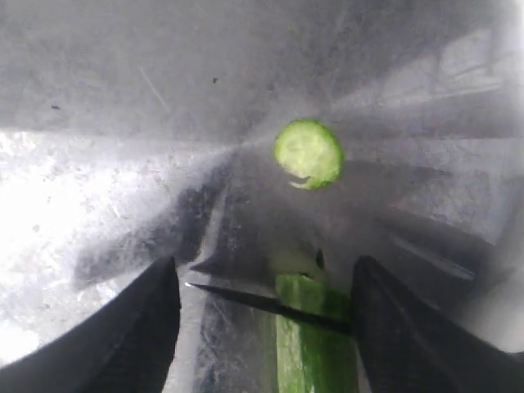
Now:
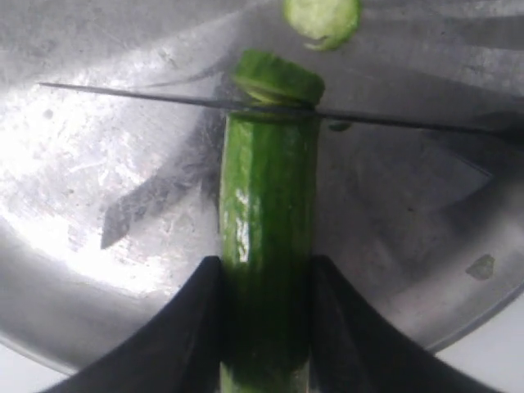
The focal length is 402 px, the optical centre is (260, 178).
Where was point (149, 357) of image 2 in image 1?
on the gripper
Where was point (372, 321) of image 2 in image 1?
on the gripper
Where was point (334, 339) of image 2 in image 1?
on the gripper
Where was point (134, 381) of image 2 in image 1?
on the gripper
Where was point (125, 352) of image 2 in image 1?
on the gripper
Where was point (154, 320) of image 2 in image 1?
on the gripper
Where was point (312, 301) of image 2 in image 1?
on the gripper
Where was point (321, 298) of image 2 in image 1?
on the gripper
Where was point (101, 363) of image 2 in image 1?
on the gripper
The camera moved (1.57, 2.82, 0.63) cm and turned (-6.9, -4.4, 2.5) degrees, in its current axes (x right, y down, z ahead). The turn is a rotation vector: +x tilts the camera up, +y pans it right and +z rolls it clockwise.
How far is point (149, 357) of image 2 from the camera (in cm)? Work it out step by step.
In image 1: it moves with the camera, so can't triangulate
Depth ≈ 6.9 cm
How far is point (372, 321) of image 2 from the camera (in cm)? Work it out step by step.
In image 1: it moves with the camera, so can't triangulate
Depth ≈ 8.2 cm
